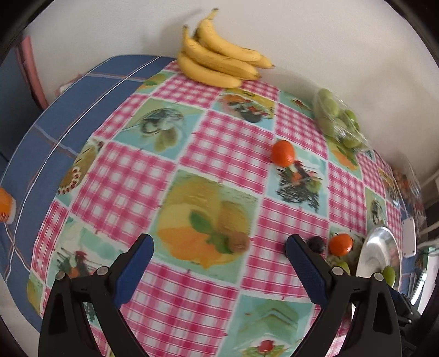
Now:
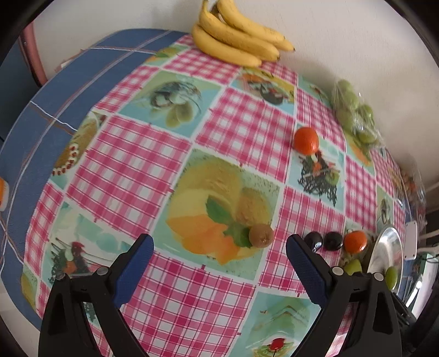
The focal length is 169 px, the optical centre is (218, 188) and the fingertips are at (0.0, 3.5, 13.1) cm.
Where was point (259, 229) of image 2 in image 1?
[235, 238]
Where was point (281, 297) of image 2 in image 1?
[265, 300]
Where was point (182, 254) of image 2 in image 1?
[170, 260]
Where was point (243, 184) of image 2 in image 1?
[222, 198]
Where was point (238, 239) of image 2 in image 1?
[220, 246]
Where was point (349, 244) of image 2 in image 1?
[335, 247]
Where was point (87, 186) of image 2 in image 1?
[89, 203]
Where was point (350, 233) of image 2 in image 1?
[336, 236]
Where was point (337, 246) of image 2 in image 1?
[319, 250]
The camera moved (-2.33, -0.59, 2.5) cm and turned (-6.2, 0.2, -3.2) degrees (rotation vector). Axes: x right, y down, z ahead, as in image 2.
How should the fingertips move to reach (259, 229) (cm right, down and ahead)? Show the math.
In image 1: (235, 238)
Lens distortion: small
Without the rotation = (235, 238) rotated by (6.2, -0.2, 3.2) degrees = (232, 219)
Shift in x = 232 - 259 = -27 px
Pixels from centre = 232 - 218 = 14 px
Depth = (focal length × move right - pixels from centre × move ahead) / shift = (169 × (-2.33) - 14 × 2.5) / (-27) = (-393.77 - 35) / (-27) = -428.77 / (-27) = 15.9 cm
Right of the camera ≈ 4.0 cm
Down from the camera ≈ 4.0 cm
Offset = (right, down, depth) - fingertips = (4.0, 4.0, 15.9) - (0.0, 3.5, 13.1) = (4.0, 0.5, 2.8) cm
Between the fingers? no
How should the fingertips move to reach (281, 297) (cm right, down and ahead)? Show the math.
In image 1: (265, 300)
Lens distortion: too large to triangulate
Depth ≈ 15.4 cm
Right of the camera ≈ 7.2 cm
Down from the camera ≈ 12.4 cm
Offset = (right, down, depth) - fingertips = (7.2, 12.4, 15.4) - (0.0, 3.5, 13.1) = (7.2, 8.9, 2.3) cm
Between the fingers? no
